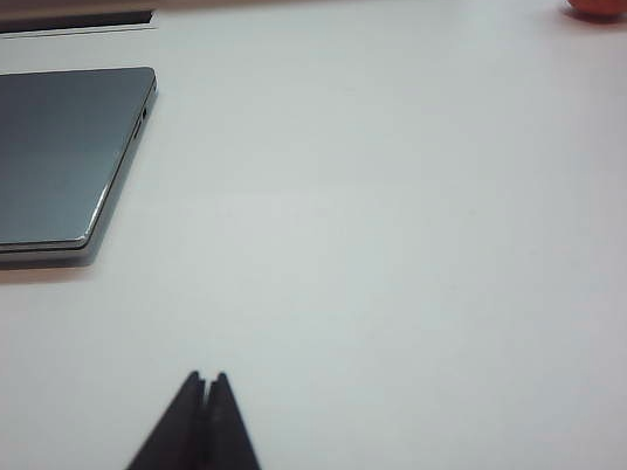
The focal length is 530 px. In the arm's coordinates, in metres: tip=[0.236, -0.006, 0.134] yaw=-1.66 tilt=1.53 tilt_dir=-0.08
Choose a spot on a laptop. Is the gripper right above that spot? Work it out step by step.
Laptop: pixel (4, 166)
Where the gripper would land: below the image
Error right in the image ≈ -0.173 m
Error up in the image ≈ 0.241 m
Image right, in the arm's axes = (cos(yaw), sin(yaw)) = (cos(-1.66), sin(-1.66)) = (-0.089, -0.996)
Image up, in the arm's axes = (-sin(yaw), cos(yaw)) = (0.996, -0.089)
Move = error right × image right + error up × image up = -0.173 × (-0.089, -0.996) + 0.241 × (0.996, -0.089) = (0.255, 0.151) m
Target = tip + move = (0.236, -0.006) + (0.255, 0.151) = (0.491, 0.145) m
Distance to move = √(0.255² + 0.151²) = 0.296 m
Lined up (within 0.02 m)? 0.296 ≥ 0.02, so no
